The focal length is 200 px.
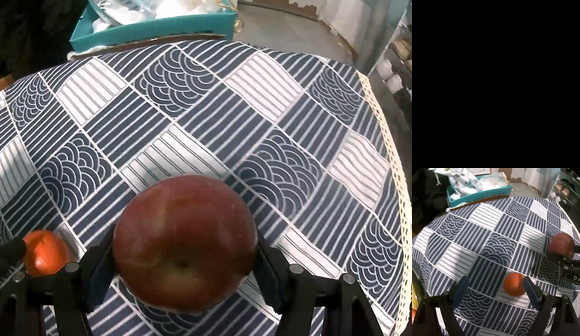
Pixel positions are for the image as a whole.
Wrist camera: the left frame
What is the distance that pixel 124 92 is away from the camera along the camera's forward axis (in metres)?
0.200

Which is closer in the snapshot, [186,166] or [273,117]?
[186,166]

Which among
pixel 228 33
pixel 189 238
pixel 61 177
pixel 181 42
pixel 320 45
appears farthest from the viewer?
pixel 320 45

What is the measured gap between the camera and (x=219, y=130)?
0.637 feet

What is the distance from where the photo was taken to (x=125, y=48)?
0.336m

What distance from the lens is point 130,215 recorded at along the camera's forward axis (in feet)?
0.284

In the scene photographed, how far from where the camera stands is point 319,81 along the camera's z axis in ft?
0.708

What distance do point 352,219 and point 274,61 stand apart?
0.199m

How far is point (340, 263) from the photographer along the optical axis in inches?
5.63

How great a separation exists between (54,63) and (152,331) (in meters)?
0.839

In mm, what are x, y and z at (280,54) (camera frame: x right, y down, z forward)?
(101, -147, 218)

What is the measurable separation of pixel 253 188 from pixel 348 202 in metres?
0.109

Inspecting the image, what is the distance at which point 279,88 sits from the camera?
0.211 metres

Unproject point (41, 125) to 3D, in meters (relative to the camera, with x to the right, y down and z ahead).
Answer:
(-0.202, -0.056, 0.181)

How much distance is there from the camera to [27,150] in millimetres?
168

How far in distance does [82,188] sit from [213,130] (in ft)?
0.464

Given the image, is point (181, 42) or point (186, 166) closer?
point (186, 166)
